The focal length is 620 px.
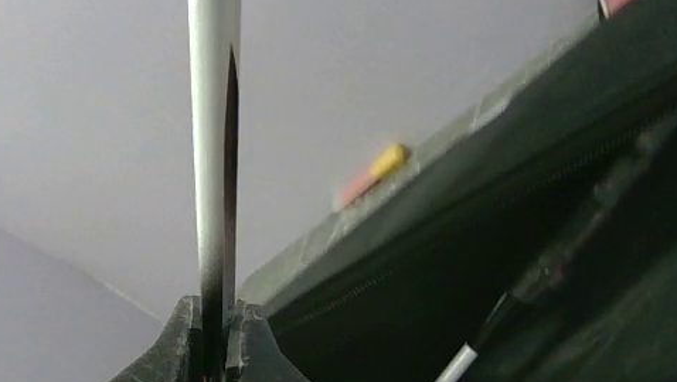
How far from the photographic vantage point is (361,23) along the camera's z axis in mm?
632

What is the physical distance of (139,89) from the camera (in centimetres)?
70.8

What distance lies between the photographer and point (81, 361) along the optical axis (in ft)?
2.880

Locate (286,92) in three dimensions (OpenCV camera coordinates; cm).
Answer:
(-5.9, -10.8, 69.3)

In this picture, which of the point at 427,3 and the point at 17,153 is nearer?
the point at 427,3

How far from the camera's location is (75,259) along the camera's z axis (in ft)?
3.070

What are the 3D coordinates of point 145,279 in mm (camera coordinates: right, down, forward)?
(-310, 142, 949)

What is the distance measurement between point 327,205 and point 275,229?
90 mm

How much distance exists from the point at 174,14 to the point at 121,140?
200 mm

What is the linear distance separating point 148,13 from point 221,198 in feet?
1.958

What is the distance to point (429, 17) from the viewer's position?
0.623 metres

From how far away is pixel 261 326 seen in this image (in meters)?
0.119

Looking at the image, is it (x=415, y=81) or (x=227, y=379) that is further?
(x=415, y=81)

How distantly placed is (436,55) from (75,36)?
0.392m

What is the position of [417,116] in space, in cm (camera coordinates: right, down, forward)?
(8.3, -8.0, 69.7)

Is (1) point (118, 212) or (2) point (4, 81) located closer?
(2) point (4, 81)

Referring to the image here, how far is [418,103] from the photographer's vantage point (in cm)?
68.7

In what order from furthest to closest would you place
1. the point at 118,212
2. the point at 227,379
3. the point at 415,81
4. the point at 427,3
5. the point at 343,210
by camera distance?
1. the point at 118,212
2. the point at 343,210
3. the point at 415,81
4. the point at 427,3
5. the point at 227,379

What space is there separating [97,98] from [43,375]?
0.417 meters

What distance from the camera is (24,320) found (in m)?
0.852

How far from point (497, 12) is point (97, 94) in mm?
452

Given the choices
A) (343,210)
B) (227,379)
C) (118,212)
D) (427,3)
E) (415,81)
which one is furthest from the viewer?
(118,212)

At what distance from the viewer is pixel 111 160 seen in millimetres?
786
